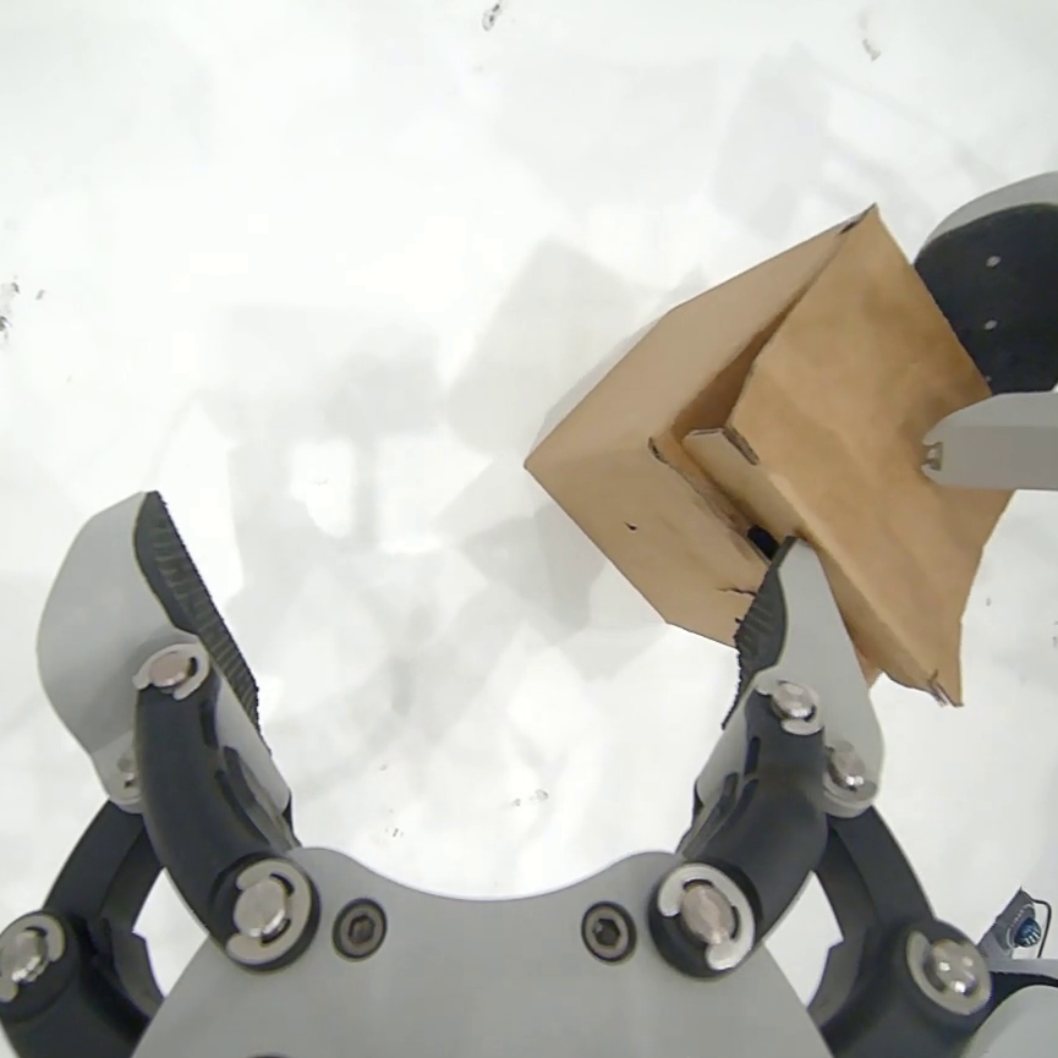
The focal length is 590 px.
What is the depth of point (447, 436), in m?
0.19
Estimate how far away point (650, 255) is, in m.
0.20
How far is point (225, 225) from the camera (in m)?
0.17
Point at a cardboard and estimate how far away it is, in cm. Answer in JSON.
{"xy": [782, 401], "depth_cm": 11.4}
